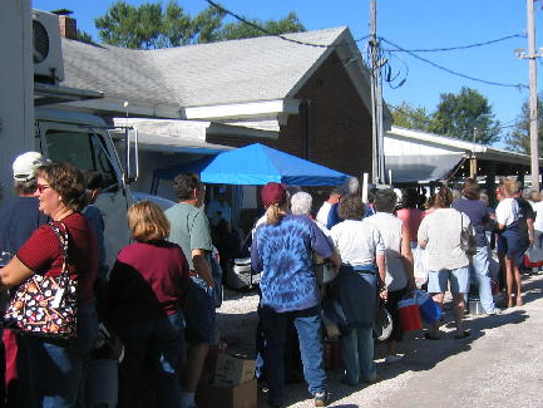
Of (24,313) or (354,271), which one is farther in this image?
(354,271)

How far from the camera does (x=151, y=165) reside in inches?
595

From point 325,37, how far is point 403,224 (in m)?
15.1

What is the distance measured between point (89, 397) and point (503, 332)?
6564 mm

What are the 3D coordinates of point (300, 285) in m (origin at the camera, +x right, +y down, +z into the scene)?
(0.24, 0.68, 6.50)

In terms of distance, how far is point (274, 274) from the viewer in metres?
6.60

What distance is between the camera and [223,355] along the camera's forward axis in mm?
6407

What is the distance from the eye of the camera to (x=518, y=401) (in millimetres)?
6753

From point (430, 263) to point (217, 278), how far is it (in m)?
4.11

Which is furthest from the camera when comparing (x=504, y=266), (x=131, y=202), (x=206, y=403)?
(x=504, y=266)

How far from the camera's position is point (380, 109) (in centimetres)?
1883

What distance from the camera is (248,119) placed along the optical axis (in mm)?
19986

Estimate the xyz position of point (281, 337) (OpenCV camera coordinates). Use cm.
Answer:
(8, 112, 658)

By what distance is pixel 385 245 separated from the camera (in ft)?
26.6

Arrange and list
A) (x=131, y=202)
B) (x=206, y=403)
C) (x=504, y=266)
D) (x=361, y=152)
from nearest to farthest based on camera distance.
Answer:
(x=206, y=403) → (x=131, y=202) → (x=504, y=266) → (x=361, y=152)

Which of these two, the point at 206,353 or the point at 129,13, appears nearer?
the point at 206,353

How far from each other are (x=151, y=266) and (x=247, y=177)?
7797 millimetres

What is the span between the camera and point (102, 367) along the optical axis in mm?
5014

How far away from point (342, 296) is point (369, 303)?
0.82 feet

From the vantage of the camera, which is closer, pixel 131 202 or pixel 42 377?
pixel 42 377

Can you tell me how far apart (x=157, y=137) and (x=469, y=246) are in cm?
772

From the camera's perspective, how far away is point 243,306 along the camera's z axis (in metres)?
12.0

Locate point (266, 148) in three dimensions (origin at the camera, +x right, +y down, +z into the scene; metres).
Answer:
(-0.09, -0.96, 13.79)
